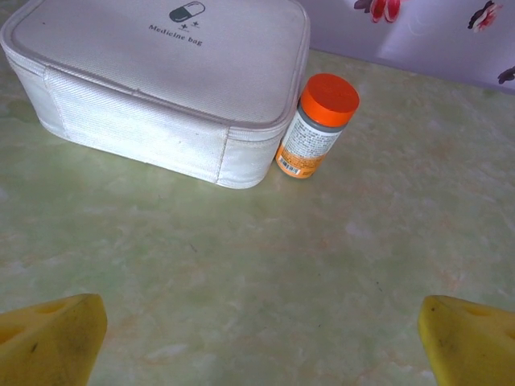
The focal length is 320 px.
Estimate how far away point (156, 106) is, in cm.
25.9
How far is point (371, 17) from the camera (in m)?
0.48
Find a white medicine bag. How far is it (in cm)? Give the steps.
Location: (161, 88)
Opposite edges: (27, 94), (299, 94)
Apparent span = 299 - 27 = 272 px
Real span ≈ 24.6 cm
Distance from the camera = focal length × real span / apparent span = 320 × 24.6 / 272 = 28.9 cm
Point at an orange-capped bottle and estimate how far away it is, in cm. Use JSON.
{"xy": [315, 126], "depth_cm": 29.1}
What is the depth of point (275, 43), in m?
0.32
